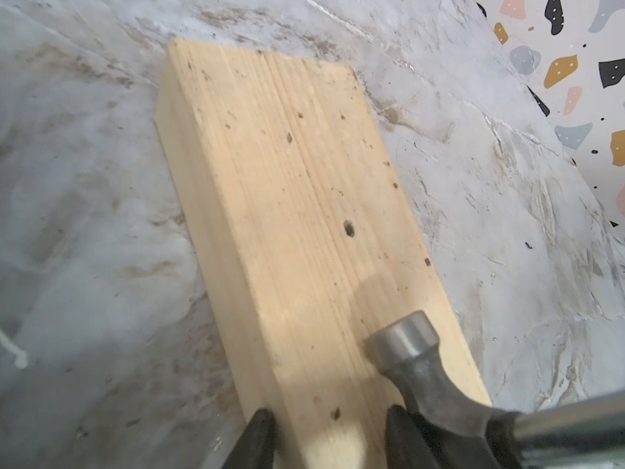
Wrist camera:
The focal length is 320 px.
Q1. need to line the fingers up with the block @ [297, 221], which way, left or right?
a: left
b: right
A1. a: left

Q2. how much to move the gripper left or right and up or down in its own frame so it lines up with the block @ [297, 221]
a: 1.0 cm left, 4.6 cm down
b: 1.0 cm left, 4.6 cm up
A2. b: 1.0 cm left, 4.6 cm up

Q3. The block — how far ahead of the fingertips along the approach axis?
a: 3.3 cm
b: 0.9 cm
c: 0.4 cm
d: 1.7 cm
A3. a: 3.3 cm

